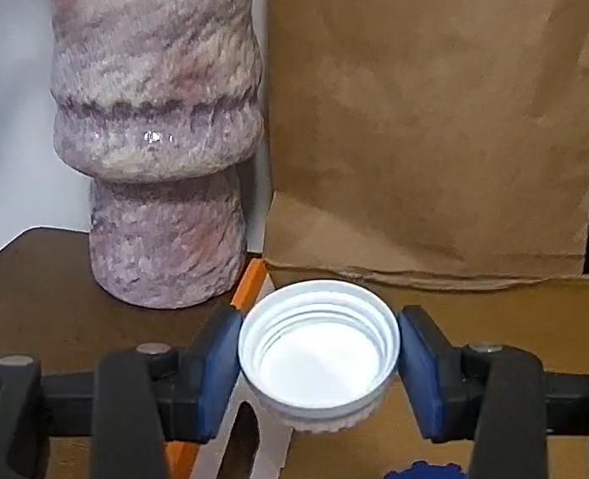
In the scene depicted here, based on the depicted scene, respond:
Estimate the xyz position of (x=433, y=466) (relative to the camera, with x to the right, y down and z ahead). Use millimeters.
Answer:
(61, 103, 268)

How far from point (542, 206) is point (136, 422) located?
1.081ft

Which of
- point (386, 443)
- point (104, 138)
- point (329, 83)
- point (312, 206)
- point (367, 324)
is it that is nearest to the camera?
point (367, 324)

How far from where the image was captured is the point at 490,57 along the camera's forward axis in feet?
1.114

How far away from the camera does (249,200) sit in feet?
1.466

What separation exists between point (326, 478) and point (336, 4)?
266 mm

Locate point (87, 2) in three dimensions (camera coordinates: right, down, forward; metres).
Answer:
(-0.113, -0.125, 0.312)

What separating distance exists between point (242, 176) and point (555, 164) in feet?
0.686

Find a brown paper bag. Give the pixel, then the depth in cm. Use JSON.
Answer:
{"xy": [436, 75], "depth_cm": 35.2}

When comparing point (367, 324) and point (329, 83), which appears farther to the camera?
point (329, 83)

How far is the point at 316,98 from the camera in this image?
388 mm

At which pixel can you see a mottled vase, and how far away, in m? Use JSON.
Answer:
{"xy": [156, 117], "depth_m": 0.342}

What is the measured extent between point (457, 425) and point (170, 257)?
313mm

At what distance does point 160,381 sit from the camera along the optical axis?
4.11 inches

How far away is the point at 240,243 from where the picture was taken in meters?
0.435

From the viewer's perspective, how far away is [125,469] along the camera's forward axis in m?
0.071

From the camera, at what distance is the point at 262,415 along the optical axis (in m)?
0.279

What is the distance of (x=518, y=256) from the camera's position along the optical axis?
1.216 ft

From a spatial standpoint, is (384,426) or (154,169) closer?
(384,426)

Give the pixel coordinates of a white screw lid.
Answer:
[319, 368]
